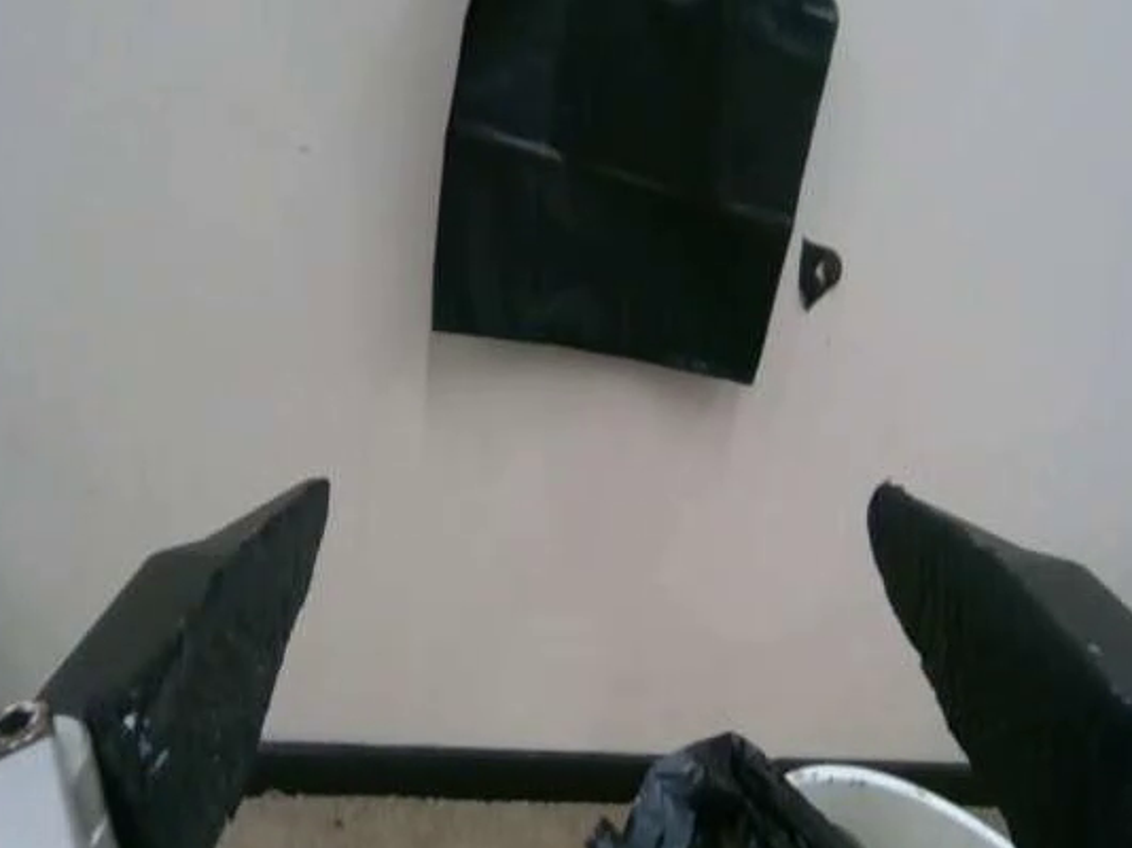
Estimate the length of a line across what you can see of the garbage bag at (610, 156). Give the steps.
Real size ≈ 30.4 cm
Opposite edges: (449, 129), (798, 189)
Size in the image = sqrt((798 - 449)^2 + (189 - 129)^2) = 354 px
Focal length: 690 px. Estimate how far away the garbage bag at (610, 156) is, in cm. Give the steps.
Depth = focal length * real size / size in the image = 690 * 30.4 / 354 = 59.3 cm
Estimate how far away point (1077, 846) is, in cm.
7.9
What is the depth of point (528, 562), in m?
0.709
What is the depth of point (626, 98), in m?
0.544
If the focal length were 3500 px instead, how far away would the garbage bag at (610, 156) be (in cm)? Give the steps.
Depth = focal length * real size / size in the image = 3500 * 30.4 / 354 = 300.6 cm
